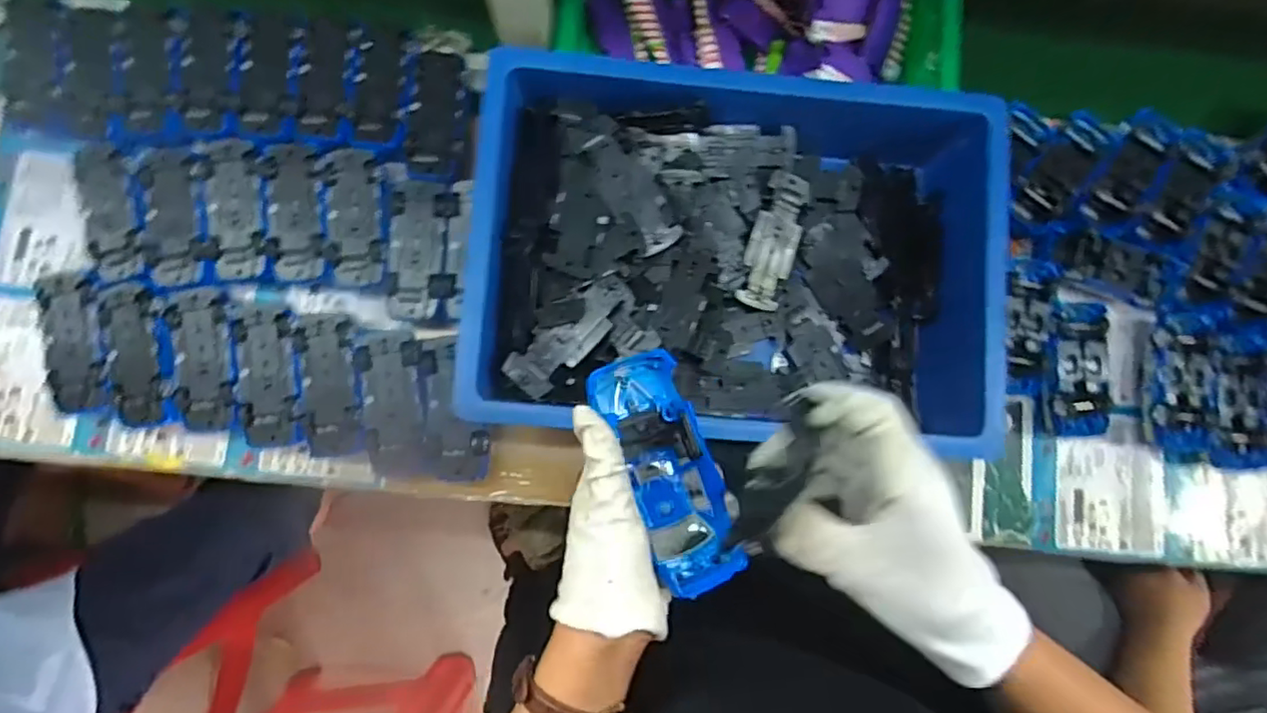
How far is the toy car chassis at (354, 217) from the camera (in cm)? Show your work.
Edge pixels: (348, 148), (359, 287)
Physical size ≈ 12.8 cm
Size in the image = √((359 - 348)² + (287 - 148)²) = 139 px
Focal length ≈ 620 px
Depth = focal length · physical size / size in the image = 620 · 12.8 / 139 = 57.1 cm
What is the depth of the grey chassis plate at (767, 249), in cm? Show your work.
Edge pixels: (795, 174), (753, 308)
Physical size ≈ 13.0 cm
Size in the image = √((795 - 753)² + (308 - 174)²) = 140 px
Depth = focal length · physical size / size in the image = 620 · 13.0 / 140 = 57.6 cm
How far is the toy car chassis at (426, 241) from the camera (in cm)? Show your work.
Edge pixels: (429, 180), (419, 321)
Physical size ≈ 12.9 cm
Size in the image = √((429 - 419)² + (321 - 180)²) = 141 px
Depth = focal length · physical size / size in the image = 620 · 12.9 / 141 = 56.7 cm
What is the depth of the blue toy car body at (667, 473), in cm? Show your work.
Edge pixels: (621, 358), (715, 589)
Physical size ≈ 14.4 cm
Size in the image = √((715 - 621)² + (589 - 358)²) = 249 px
Depth = focal length · physical size / size in the image = 620 · 14.4 / 249 = 35.9 cm
